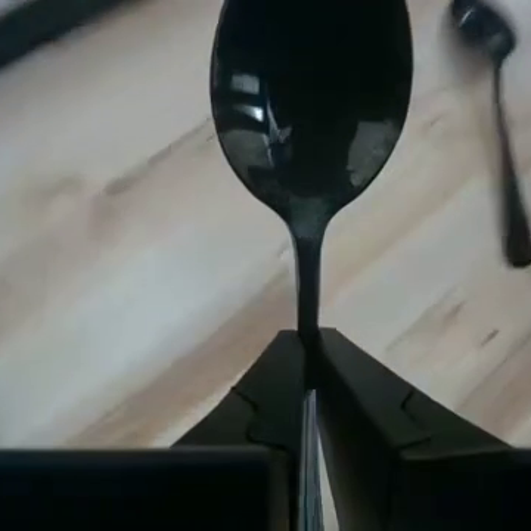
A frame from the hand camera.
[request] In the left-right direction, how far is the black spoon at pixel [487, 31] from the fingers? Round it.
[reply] 14 cm right
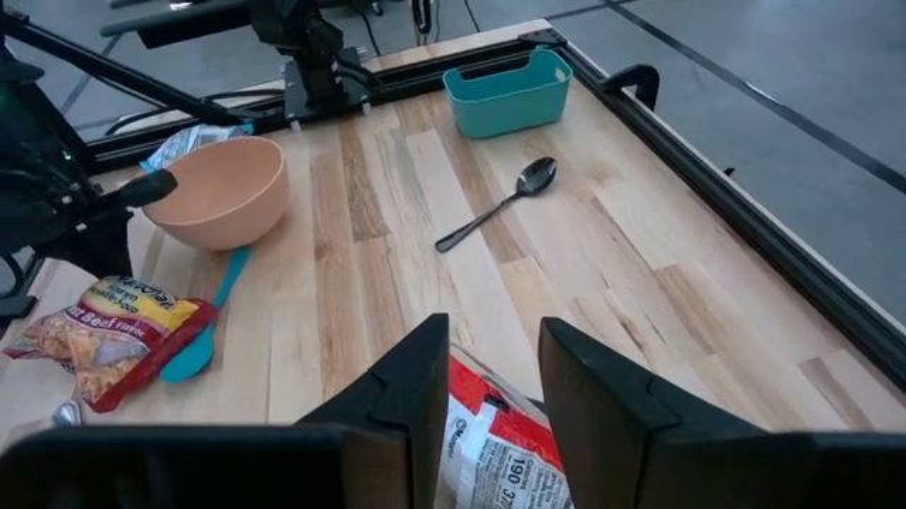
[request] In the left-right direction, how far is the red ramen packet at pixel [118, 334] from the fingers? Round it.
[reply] 29 cm left
